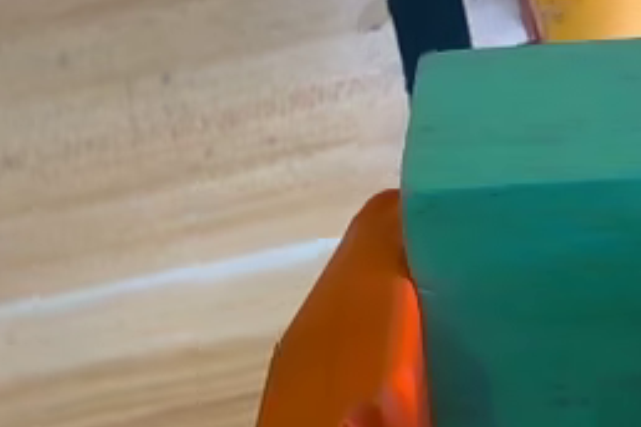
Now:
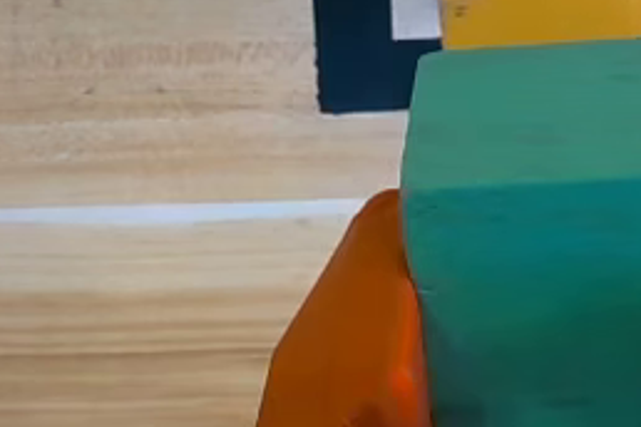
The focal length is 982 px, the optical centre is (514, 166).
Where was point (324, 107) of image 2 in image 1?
hidden
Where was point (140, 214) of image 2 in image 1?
[269, 258]
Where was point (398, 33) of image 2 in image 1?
[478, 48]
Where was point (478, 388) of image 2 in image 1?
moved
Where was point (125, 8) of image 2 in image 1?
[228, 72]
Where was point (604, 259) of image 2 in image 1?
moved
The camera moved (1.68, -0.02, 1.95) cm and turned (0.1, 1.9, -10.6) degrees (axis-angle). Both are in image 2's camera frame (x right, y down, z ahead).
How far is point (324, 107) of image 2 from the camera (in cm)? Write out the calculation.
In image 1: hidden, so can't triangulate
Depth by eye ~ 26.1 cm
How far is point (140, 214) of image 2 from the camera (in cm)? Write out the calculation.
In image 1: (269, 258)
Lens distortion: small
Corrected for the turn = (269, 258) rotated by (-0.1, -1.9, 10.6) degrees = (221, 210)
Parallax in x = 221 - 140 = 81 px
Pixels from centre = 221 - 514 = -293 px
Depth = (focal length * move right - pixels from centre * move ahead) / parallax = (982 * 1.68 - (-293) * 1.95) / 81 = (1649.76 - (-571.35)) / 81 = 2221.11 / 81 = 27.4 cm
